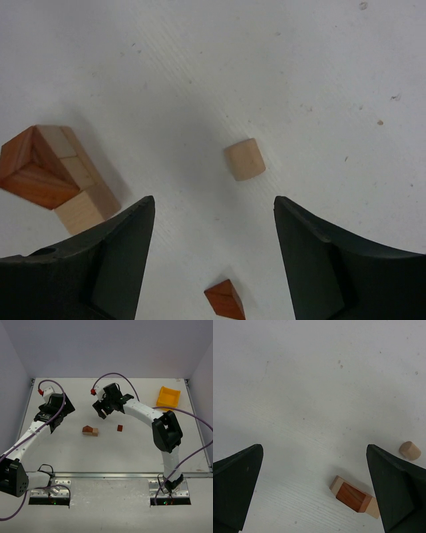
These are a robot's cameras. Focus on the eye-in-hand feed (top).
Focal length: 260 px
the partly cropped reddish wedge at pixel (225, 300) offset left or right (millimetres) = right 8
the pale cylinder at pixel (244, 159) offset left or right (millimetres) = right 25
